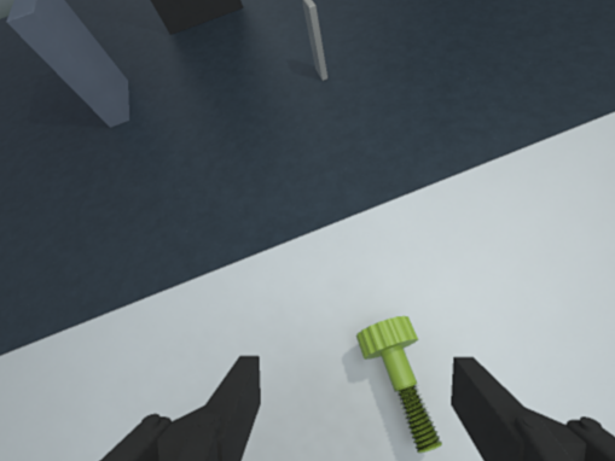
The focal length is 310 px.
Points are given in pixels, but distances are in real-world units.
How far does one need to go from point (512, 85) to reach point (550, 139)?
63.16 inches

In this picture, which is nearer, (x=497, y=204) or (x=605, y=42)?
(x=497, y=204)

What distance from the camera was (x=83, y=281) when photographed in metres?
1.52

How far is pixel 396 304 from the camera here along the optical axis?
0.29 m

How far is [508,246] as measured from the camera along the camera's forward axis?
29.1 cm

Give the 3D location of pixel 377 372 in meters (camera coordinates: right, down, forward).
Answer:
(0.062, 0.125, 0.262)

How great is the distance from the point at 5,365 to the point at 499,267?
52.3 centimetres

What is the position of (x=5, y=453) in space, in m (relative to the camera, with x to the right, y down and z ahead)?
(-0.281, 0.209, 0.299)

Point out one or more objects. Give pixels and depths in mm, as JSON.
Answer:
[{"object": "bolt", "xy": [400, 373], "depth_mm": 228}]

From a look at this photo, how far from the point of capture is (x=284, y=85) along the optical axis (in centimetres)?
195.4

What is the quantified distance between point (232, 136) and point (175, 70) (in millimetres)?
914

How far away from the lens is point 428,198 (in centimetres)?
33.6

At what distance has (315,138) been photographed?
167.2 centimetres

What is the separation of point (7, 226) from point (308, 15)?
79.05 inches

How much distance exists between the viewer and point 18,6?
1.62 meters

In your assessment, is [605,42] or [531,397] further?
[605,42]

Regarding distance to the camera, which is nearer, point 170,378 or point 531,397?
point 531,397

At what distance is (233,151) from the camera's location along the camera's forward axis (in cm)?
175.1
